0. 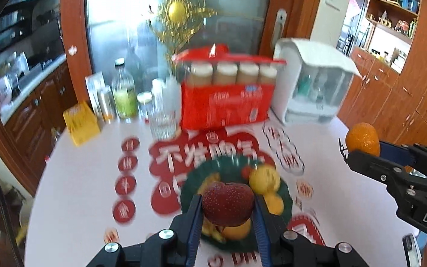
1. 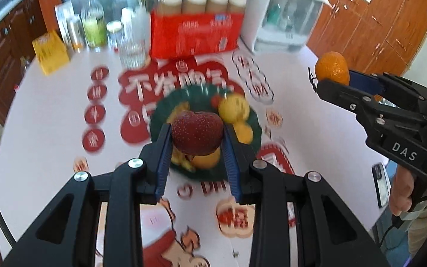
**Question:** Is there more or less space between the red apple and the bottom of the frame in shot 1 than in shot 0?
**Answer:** more

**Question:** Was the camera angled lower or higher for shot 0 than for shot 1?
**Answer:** higher

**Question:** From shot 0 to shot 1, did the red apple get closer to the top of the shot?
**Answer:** yes

